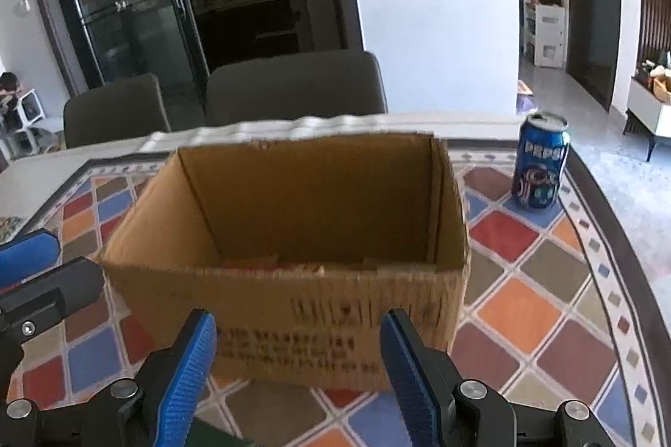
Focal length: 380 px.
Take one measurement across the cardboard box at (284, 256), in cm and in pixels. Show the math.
Real size ~ 19.6 cm
Endpoints: (280, 141), (289, 382)
Apparent size = sqrt((289 - 280)**2 + (382 - 141)**2) = 241 px
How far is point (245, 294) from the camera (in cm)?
20.7
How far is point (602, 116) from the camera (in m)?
1.92
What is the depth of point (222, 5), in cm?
304.2
